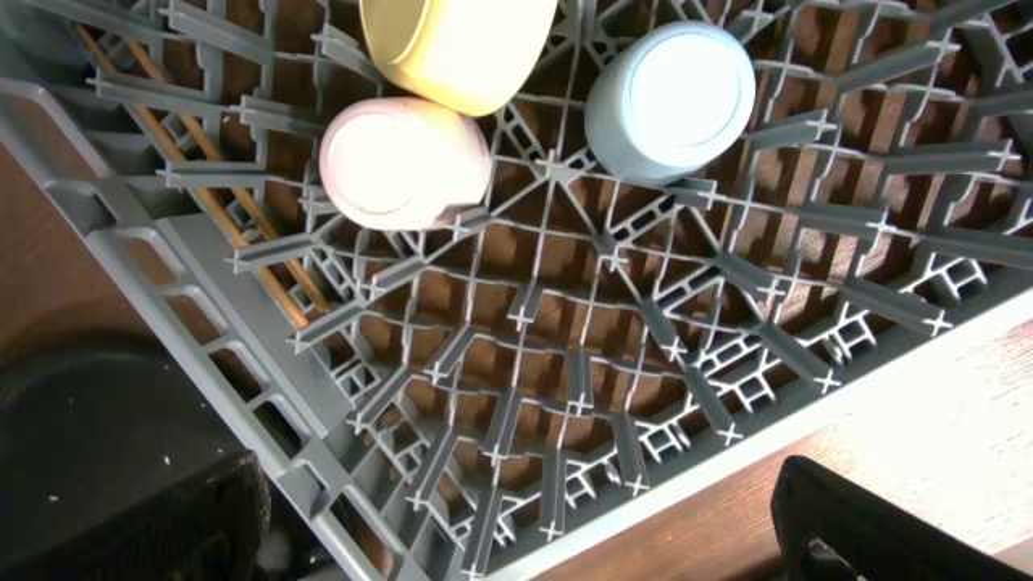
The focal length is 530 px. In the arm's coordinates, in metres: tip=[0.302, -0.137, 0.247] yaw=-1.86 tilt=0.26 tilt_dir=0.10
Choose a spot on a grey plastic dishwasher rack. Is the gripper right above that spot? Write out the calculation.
Grey plastic dishwasher rack: pixel (352, 460)
Spot straight below the gripper: (553, 271)
Offset right in the picture ≈ -0.124 m
Offset up in the picture ≈ -0.118 m
Picture right, in the arm's axes = (cos(yaw), sin(yaw)) = (cos(-1.86), sin(-1.86)) = (-0.285, -0.958)
Picture up, in the arm's axes = (-sin(yaw), cos(yaw)) = (0.958, -0.285)
Move = offset right × picture right + offset up × picture up = -0.124 × (-0.285, -0.958) + (-0.118) × (0.958, -0.285) = (-0.078, 0.152) m
Target = tip + move = (0.302, -0.137) + (-0.078, 0.152) = (0.224, 0.015) m
Length of the move = √((-0.078)² + 0.152²) = 0.171 m
Lined up (within 0.02 m)? 0.171 ≥ 0.02, so no
